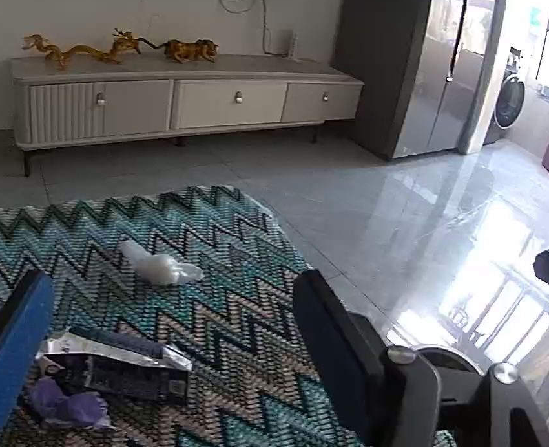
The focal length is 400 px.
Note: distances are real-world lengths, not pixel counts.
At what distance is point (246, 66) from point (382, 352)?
72.79 inches

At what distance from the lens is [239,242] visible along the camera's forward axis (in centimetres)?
54.2

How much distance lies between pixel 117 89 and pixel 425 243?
139.6 cm

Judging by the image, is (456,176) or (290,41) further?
(456,176)

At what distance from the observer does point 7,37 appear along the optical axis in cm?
117.8

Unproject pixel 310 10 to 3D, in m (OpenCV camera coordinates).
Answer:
(0.266, -1.199, 2.061)

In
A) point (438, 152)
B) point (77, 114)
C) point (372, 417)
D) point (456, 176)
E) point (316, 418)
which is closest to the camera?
point (372, 417)

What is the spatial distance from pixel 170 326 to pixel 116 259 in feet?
0.399

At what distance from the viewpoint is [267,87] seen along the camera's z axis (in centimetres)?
180.5

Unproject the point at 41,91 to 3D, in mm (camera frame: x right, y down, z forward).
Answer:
(-816, -462, 1171)

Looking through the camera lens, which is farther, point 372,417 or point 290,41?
point 290,41

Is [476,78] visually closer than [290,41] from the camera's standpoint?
No

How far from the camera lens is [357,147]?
7.640ft

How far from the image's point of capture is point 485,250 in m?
1.678

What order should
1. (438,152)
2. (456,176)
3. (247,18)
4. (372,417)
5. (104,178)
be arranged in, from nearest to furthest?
1. (372,417)
2. (104,178)
3. (247,18)
4. (456,176)
5. (438,152)

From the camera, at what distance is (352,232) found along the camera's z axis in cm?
155.4

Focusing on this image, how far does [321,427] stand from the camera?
341mm

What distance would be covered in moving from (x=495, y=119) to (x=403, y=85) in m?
1.537

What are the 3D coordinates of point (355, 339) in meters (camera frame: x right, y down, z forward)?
(0.020, 0.027, 0.090)

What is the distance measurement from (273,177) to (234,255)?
4.199 ft

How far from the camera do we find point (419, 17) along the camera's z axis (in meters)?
1.803

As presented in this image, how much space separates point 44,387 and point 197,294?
0.689ft

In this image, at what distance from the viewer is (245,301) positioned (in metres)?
0.454
